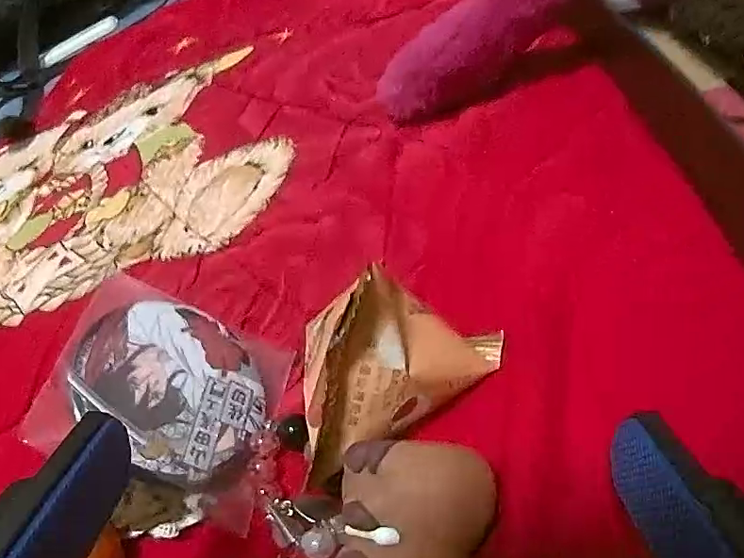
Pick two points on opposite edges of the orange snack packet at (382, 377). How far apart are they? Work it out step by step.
Real span ≈ 3.7 cm
Edges: (332, 303), (414, 425)
Span in pixels = √((414 - 332)² + (425 - 303)²) = 147 px
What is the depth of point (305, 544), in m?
0.12
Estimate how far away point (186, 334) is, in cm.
16.3
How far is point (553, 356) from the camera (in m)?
0.15
